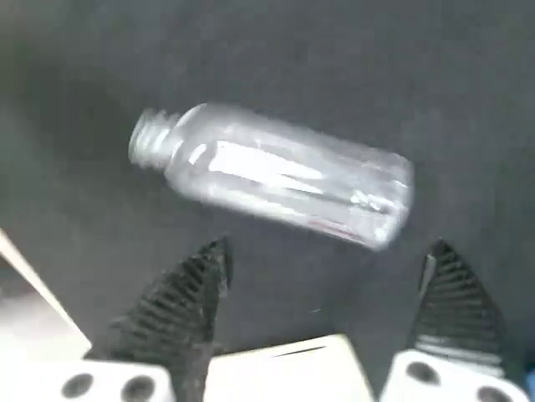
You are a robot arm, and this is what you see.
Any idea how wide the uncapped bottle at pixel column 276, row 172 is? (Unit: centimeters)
5.0 centimeters

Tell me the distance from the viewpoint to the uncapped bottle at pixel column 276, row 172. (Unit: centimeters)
18.4 centimeters

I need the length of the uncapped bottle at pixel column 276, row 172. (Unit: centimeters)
13.9 centimeters

